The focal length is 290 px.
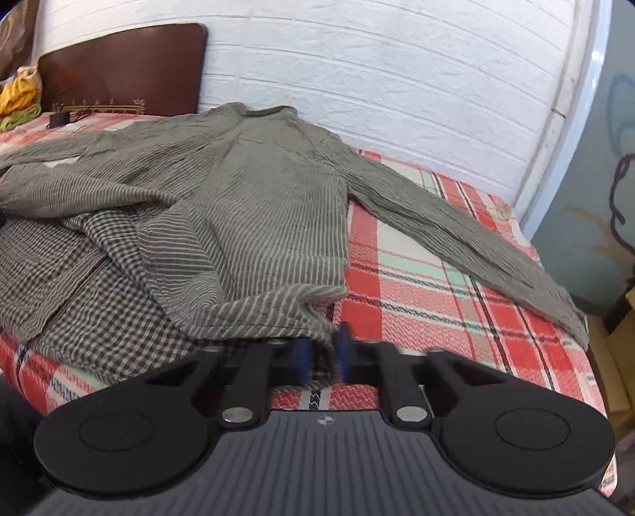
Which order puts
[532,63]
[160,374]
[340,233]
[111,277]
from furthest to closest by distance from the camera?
[532,63], [340,233], [111,277], [160,374]

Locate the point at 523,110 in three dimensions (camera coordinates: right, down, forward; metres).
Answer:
(0.432, -0.316, 0.479)

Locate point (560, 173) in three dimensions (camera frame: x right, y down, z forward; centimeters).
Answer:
(53.8, -18.8, 49.8)

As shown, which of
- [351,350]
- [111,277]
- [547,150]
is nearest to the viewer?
[351,350]

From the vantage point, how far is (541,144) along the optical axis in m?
0.50

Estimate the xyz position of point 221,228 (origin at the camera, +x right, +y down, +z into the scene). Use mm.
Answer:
(-85, -23, 235)

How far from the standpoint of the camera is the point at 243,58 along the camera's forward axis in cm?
53.1

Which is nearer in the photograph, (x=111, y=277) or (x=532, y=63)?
(x=111, y=277)

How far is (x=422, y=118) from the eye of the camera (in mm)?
549

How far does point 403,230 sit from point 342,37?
43.8 cm

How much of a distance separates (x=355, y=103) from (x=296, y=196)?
13.94 inches

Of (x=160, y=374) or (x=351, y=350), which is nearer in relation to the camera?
(x=160, y=374)

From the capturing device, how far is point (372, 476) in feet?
0.13

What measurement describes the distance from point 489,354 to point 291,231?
0.644 ft

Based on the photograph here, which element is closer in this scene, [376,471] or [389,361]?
[376,471]

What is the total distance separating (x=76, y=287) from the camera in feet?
0.53

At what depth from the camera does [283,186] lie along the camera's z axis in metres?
0.34

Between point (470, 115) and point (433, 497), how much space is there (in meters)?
0.66

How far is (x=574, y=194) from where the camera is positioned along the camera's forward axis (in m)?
0.52

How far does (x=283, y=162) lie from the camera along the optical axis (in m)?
0.41

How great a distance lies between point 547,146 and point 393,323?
60.5cm

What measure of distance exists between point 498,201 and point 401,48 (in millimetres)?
364

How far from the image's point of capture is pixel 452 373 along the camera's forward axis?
71 millimetres
